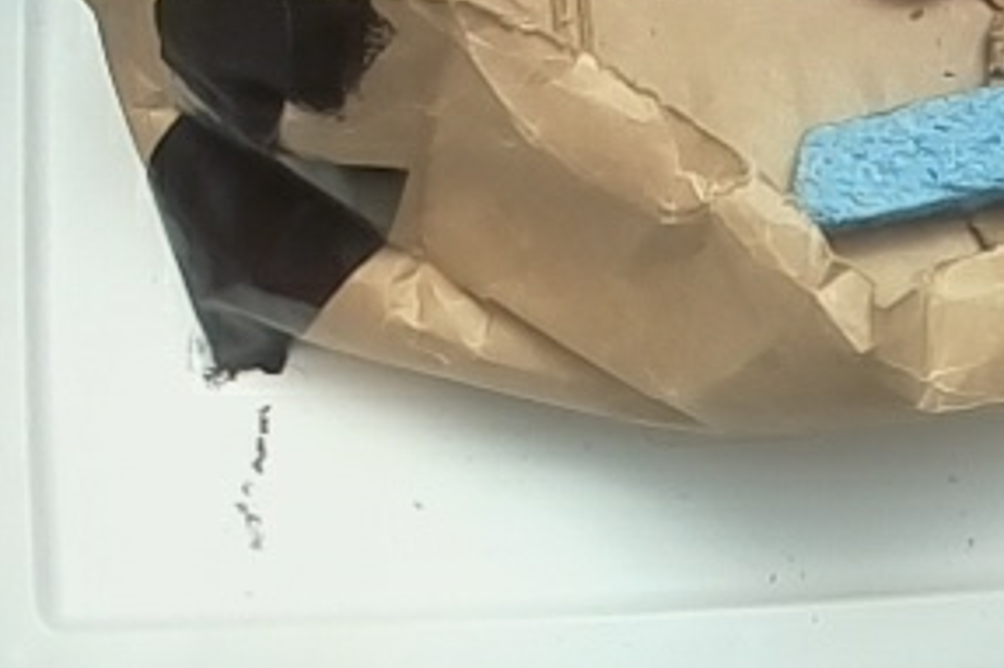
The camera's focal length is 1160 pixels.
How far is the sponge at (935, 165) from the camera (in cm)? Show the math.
True span ~ 2.8 cm
Opposite edges: (922, 103), (947, 215)
Apparent span = sqrt((947 - 922)**2 + (215 - 103)**2) = 115 px
Depth = focal length * true span / apparent span = 1160 * 2.8 / 115 = 28.2 cm
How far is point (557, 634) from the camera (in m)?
0.278
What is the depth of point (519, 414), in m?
0.282
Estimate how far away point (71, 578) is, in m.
0.277
